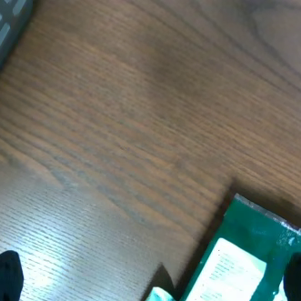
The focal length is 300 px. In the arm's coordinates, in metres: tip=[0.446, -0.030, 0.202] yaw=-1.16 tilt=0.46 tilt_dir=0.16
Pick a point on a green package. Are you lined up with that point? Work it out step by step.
Green package: at (249, 272)
Where the gripper would land: (125, 194)
Offset right in the picture ≈ 0.116 m
Offset up in the picture ≈ -0.070 m
Picture right, in the arm's axes = (cos(yaw), sin(yaw)) = (cos(-1.16), sin(-1.16)) = (0.399, -0.917)
Picture up, in the arm's axes = (-sin(yaw), cos(yaw)) = (0.917, 0.399)
Move = offset right × picture right + offset up × picture up = 0.116 × (0.399, -0.917) + (-0.070) × (0.917, 0.399) = (-0.018, -0.134) m
Goal = tip + move = (0.446, -0.030) + (-0.018, -0.134) = (0.428, -0.164) m
Distance to move = √((-0.018)² + (-0.134)²) = 0.135 m
Lined up (within 0.02 m)? 0.135 ≥ 0.02, so no
